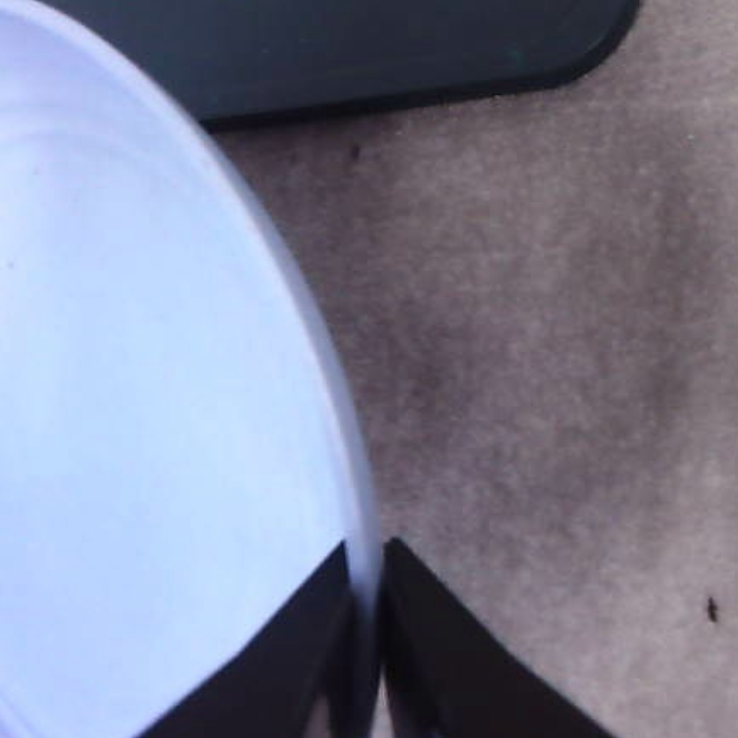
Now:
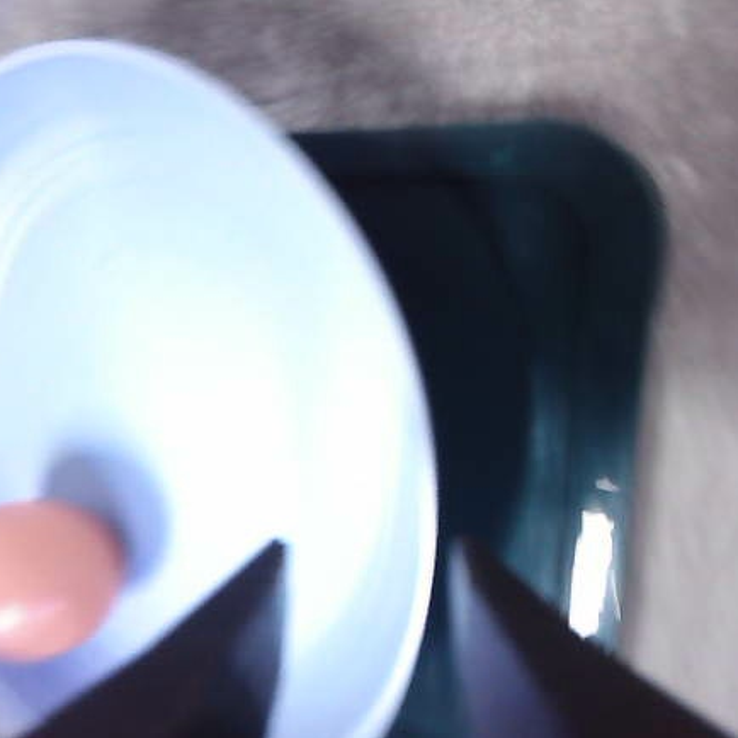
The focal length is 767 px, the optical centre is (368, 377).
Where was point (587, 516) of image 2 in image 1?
out of view
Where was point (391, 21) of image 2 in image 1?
out of view
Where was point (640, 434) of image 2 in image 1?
out of view
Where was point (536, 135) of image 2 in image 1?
out of view
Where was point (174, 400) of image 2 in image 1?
out of view
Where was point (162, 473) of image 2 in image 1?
out of view
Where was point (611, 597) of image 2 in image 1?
out of view
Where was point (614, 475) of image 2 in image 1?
out of view
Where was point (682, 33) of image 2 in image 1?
out of view
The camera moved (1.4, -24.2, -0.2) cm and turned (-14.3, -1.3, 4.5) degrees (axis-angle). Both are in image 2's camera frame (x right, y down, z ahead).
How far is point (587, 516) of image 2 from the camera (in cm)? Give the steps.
Same point in image 1: out of view, so can't triangulate
Depth ≈ 16.0 cm
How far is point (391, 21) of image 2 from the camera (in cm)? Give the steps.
Same point in image 1: out of view, so can't triangulate
Depth ≈ 16.7 cm
